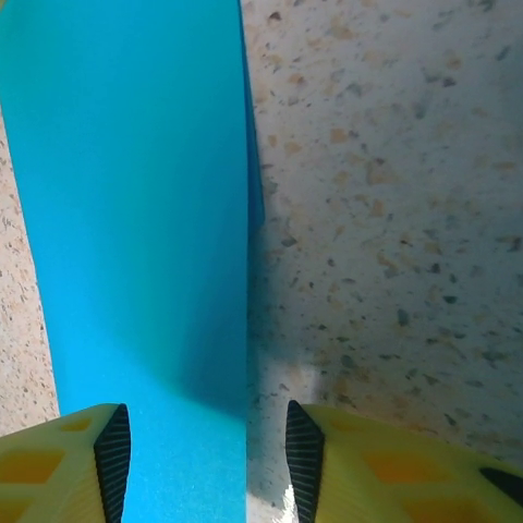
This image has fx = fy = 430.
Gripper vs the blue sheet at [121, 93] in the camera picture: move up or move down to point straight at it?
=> The gripper should go up.
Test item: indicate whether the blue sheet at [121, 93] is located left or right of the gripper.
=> Left!
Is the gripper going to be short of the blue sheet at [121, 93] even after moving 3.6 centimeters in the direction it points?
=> yes
